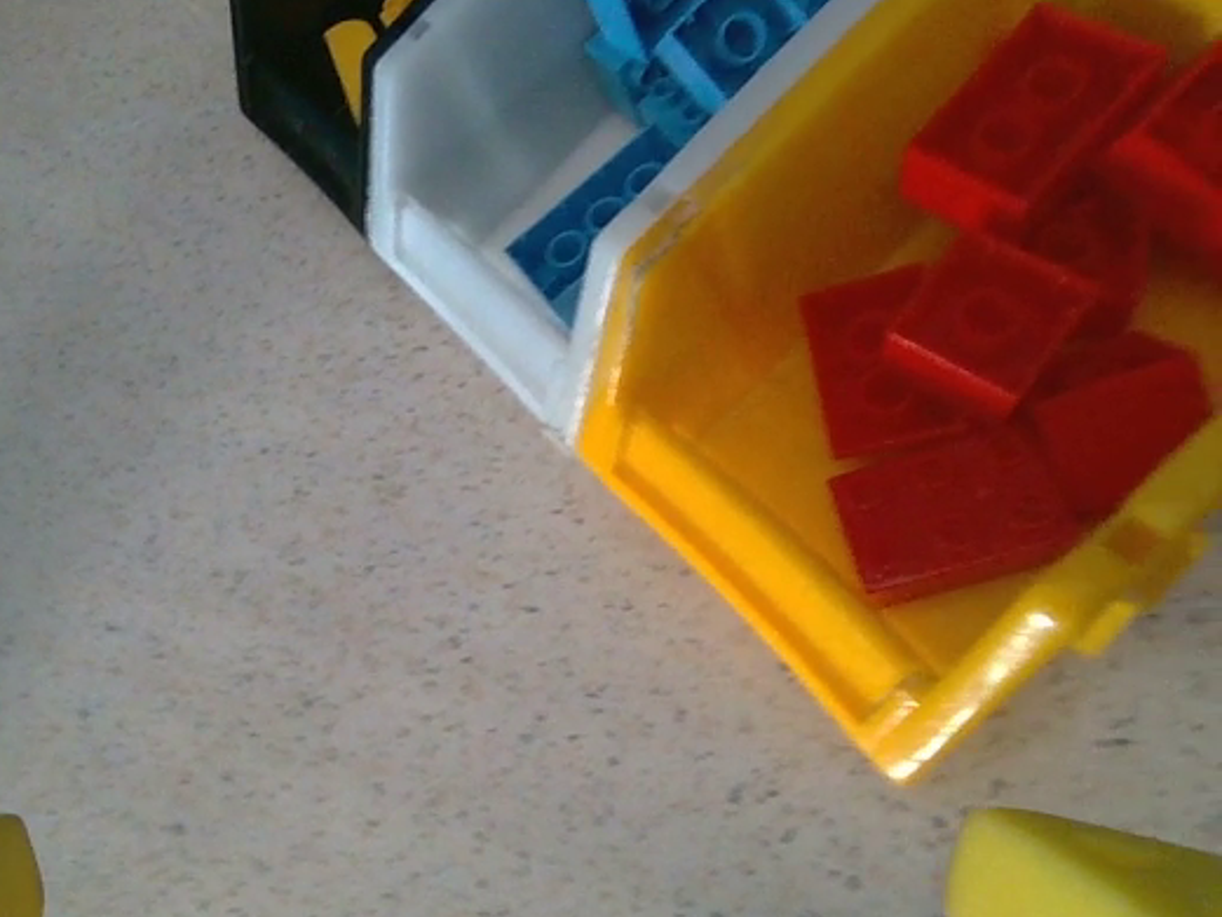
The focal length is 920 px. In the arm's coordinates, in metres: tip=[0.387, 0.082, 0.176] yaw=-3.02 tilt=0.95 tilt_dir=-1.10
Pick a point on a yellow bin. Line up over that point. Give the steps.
Yellow bin: pixel (911, 685)
Going straight down, the gripper lands at: (770, 891)
Gap right in the image ≈ 0.042 m
Gap up in the image ≈ 0.038 m
Image right, in the arm's axes = (cos(yaw), sin(yaw)) = (cos(-3.02), sin(-3.02)) = (-0.993, -0.121)
Image up, in the arm's axes = (-sin(yaw), cos(yaw)) = (0.121, -0.993)
Move = gap right × image right + gap up × image up = 0.042 × (-0.993, -0.121) + 0.038 × (0.121, -0.993) = (-0.037, -0.043) m
Target = tip + move = (0.387, 0.082) + (-0.037, -0.043) = (0.350, 0.039) m
Distance to move = √((-0.037)² + (-0.043)²) = 0.057 m
Already lined up (within 0.02 m)? 0.057 ≥ 0.02, so no
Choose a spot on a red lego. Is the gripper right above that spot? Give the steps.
Red lego: pixel (1058, 87)
Going straight down, the gripper lands at: (770, 891)
Gap right in the image ≈ 0.097 m
Gap up in the image ≈ 0.170 m
Image right, in the arm's axes = (cos(yaw), sin(yaw)) = (cos(-3.02), sin(-3.02)) = (-0.993, -0.121)
Image up, in the arm's axes = (-sin(yaw), cos(yaw)) = (0.121, -0.993)
Move = gap right × image right + gap up × image up = 0.097 × (-0.993, -0.121) + 0.170 × (0.121, -0.993) = (-0.076, -0.181) m
Target = tip + move = (0.387, 0.082) + (-0.076, -0.181) = (0.311, -0.099) m
Distance to move = √((-0.076)² + (-0.181)²) = 0.196 m
Lined up (within 0.02 m)? 0.196 ≥ 0.02, so no
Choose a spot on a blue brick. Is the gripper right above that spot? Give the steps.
Blue brick: pixel (552, 252)
Going straight down, the gripper lands at: (770, 891)
Gap right in the image ≈ -0.039 m
Gap up in the image ≈ 0.192 m
Image right, in the arm's axes = (cos(yaw), sin(yaw)) = (cos(-3.02), sin(-3.02)) = (-0.993, -0.121)
Image up, in the arm's axes = (-sin(yaw), cos(yaw)) = (0.121, -0.993)
Move = gap right × image right + gap up × image up = -0.039 × (-0.993, -0.121) + 0.192 × (0.121, -0.993) = (0.062, -0.186) m
Target = tip + move = (0.387, 0.082) + (0.062, -0.186) = (0.449, -0.104) m
Distance to move = √(0.062² + (-0.186)²) = 0.196 m
Lined up (within 0.02 m)? 0.196 ≥ 0.02, so no
